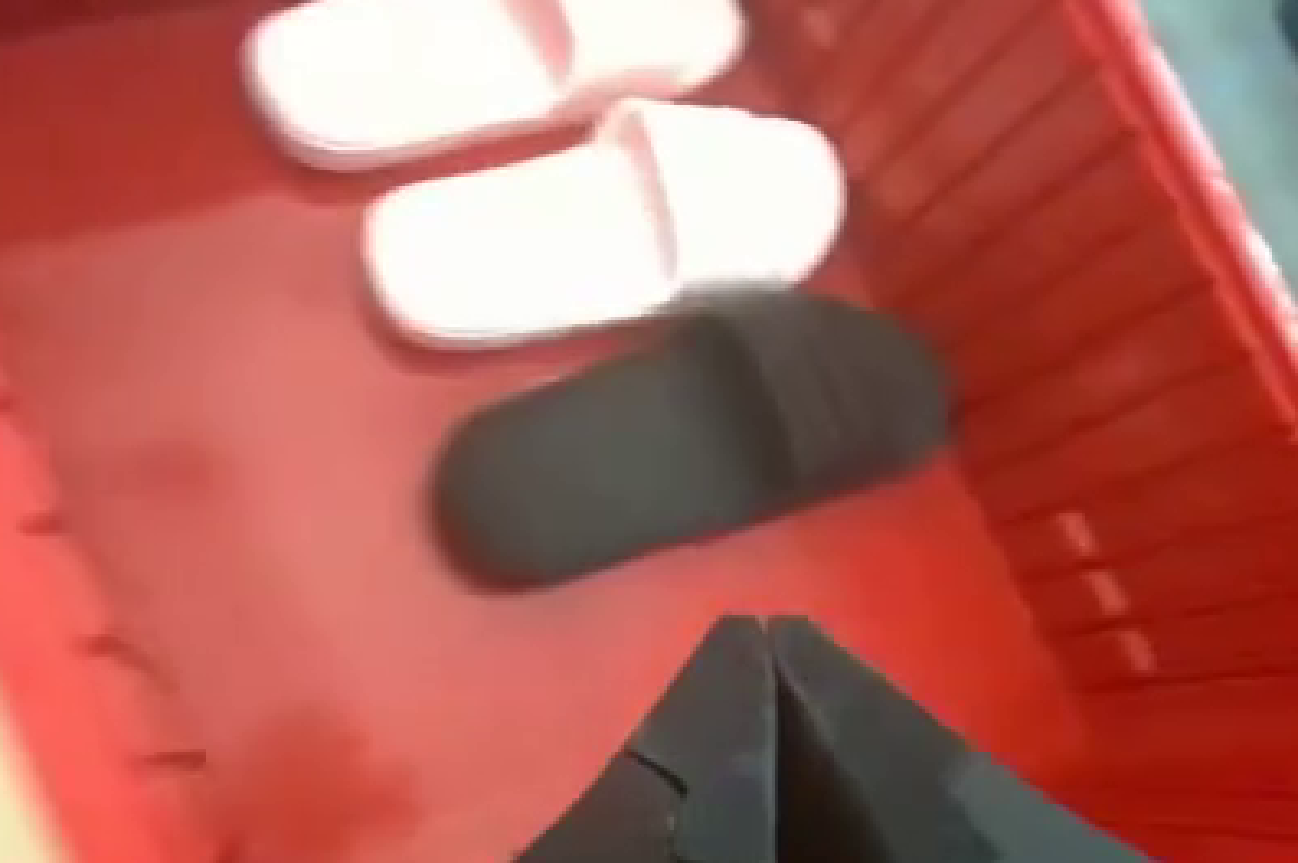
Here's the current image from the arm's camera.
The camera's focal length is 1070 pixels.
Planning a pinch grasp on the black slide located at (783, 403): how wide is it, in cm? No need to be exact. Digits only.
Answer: 10
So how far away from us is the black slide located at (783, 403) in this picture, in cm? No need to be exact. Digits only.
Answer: 49
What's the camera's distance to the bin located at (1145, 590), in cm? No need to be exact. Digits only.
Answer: 50
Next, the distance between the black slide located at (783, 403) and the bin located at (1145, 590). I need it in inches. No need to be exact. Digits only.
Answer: 8
